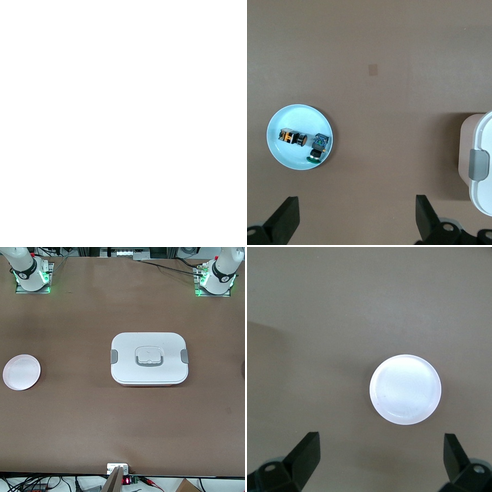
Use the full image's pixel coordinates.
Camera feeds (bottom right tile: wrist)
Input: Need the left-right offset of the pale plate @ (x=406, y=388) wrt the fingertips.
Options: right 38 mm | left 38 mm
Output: right 38 mm
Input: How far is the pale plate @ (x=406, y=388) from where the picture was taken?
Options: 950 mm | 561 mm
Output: 561 mm
